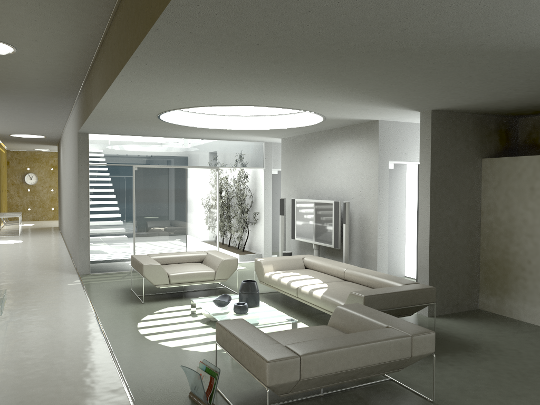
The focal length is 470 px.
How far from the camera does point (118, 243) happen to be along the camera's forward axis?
30.3 ft

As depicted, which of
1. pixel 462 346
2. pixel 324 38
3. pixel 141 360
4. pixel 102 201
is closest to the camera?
pixel 324 38

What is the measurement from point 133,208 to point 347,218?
14.5ft

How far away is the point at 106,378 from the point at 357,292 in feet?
8.54

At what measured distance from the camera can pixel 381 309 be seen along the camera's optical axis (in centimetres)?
496

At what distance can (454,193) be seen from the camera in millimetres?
6260

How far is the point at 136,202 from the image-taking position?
9.31 m

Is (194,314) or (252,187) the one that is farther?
(252,187)

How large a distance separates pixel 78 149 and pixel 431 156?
6.37 metres

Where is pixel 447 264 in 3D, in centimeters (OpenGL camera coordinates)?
(238, -84, -625)

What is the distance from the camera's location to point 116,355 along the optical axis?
471 centimetres

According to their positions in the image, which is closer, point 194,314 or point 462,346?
point 462,346

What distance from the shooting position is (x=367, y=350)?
11.1 feet

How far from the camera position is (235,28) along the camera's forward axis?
9.65 feet

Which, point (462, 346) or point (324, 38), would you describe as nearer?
point (324, 38)

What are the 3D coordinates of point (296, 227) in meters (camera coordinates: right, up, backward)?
(0.49, -0.47, -8.81)

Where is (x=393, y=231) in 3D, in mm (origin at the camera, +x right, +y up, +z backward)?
(1952, -462, -7380)

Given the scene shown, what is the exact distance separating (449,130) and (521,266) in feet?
6.43

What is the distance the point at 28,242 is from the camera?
1393 centimetres

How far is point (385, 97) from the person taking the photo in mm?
5195

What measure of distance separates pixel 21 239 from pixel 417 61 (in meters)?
14.3

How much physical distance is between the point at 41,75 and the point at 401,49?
18.0 ft

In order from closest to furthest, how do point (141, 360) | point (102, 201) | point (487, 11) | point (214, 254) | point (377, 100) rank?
point (487, 11) → point (141, 360) → point (377, 100) → point (214, 254) → point (102, 201)
